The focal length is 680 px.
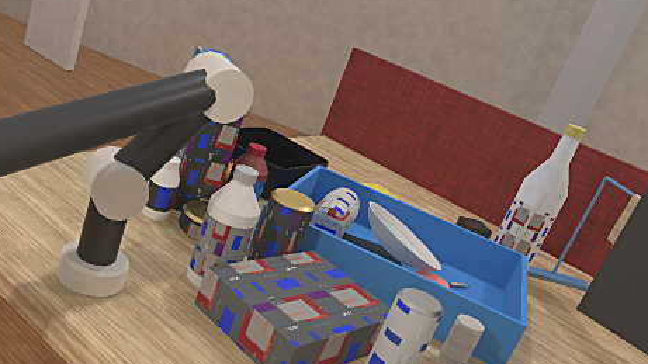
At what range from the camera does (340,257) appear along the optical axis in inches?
39.53

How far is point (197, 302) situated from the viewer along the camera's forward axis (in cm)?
83.1

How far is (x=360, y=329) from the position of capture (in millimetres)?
825

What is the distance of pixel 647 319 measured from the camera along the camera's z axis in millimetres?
878

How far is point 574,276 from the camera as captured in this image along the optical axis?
1471 millimetres

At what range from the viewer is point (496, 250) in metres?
1.240

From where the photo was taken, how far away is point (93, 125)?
1.968ft

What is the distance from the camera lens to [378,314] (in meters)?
0.873

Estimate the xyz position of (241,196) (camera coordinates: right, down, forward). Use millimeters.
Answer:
(-106, 18, 848)

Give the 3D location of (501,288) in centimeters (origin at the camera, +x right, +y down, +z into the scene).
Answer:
(30.8, 19.0, 125.2)
